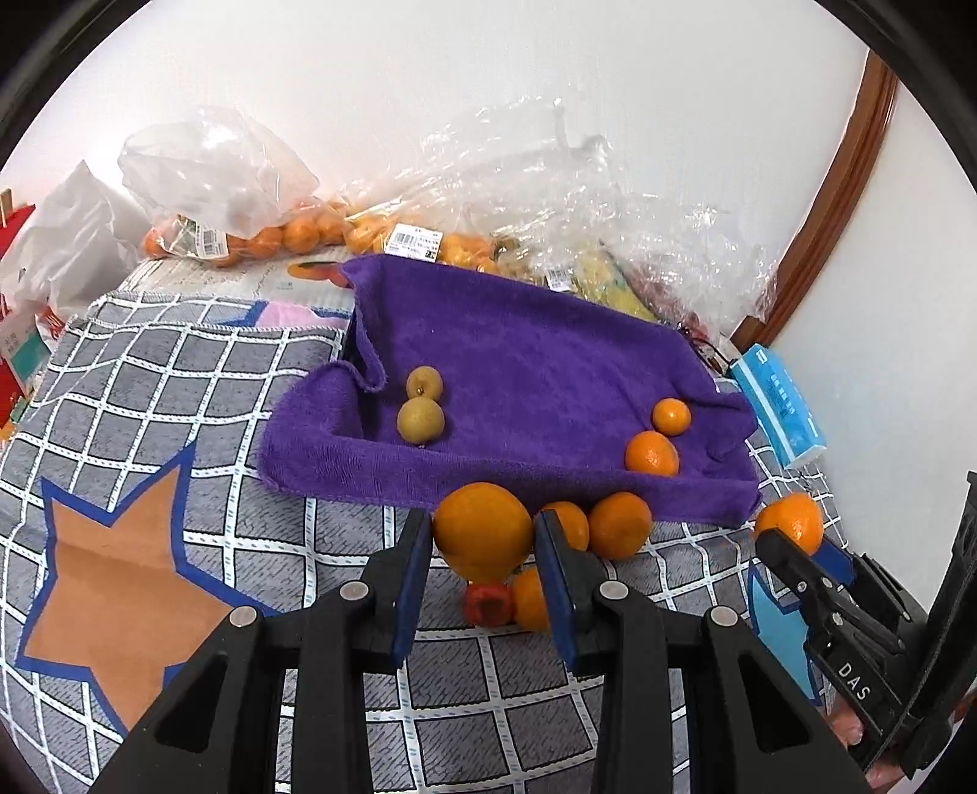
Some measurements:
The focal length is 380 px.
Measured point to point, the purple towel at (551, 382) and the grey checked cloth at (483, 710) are 237 mm apart.
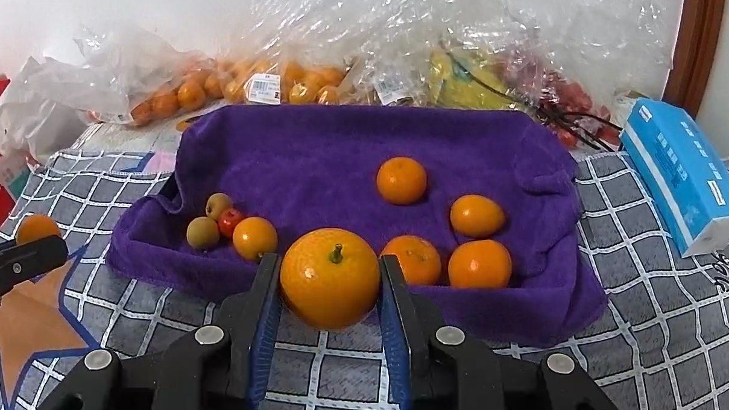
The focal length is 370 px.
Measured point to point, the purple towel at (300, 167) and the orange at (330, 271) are 265 mm apart.
